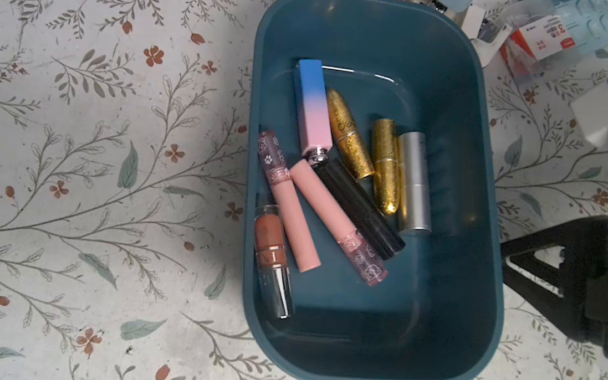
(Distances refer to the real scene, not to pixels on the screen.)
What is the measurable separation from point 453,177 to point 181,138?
0.207 metres

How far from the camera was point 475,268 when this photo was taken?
271 mm

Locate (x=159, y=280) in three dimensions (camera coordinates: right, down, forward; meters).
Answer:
(-0.104, 0.061, 0.250)

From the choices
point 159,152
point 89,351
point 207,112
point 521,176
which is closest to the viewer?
point 89,351

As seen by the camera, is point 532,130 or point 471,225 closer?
point 471,225

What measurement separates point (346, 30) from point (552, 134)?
223 millimetres

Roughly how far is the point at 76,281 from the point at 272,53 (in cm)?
22.0

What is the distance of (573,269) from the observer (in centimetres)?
23.7

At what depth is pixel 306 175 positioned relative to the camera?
0.285m

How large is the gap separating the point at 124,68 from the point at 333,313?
0.242 meters

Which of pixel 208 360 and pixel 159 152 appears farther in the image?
pixel 159 152

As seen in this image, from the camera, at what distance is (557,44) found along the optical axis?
0.391 metres

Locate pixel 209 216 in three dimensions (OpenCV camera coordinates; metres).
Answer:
(-0.073, 0.019, 0.275)

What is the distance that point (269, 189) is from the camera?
0.293 metres

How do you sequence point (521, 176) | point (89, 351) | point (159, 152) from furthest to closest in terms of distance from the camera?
point (521, 176)
point (159, 152)
point (89, 351)

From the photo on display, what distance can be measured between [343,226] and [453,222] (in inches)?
3.14

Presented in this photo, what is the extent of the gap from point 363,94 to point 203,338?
0.229m

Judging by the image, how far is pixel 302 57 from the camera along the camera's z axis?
325 millimetres

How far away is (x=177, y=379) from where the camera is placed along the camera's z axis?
235mm

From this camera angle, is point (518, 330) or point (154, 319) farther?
point (518, 330)

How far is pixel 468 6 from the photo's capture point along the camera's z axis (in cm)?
37.1

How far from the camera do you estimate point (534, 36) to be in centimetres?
38.6

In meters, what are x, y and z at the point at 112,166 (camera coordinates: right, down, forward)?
(-0.144, -0.017, 0.261)
